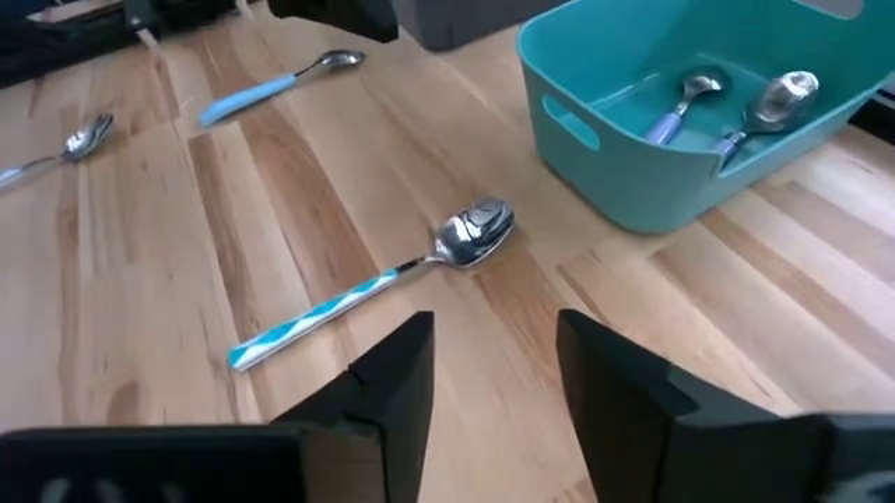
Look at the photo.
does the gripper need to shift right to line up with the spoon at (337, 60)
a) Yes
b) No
b) No
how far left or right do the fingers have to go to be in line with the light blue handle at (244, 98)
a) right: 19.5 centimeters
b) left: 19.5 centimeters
b) left: 19.5 centimeters
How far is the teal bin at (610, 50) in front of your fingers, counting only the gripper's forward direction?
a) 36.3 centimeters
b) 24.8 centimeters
b) 24.8 centimeters
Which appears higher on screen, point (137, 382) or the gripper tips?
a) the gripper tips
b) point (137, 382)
a) the gripper tips
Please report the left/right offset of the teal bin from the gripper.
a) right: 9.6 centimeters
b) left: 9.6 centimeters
a) right: 9.6 centimeters
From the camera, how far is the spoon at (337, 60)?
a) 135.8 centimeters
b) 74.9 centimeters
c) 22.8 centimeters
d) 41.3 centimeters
d) 41.3 centimeters
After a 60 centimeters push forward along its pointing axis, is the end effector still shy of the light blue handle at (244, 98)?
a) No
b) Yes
a) No
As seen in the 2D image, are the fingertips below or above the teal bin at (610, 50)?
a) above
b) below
b) below
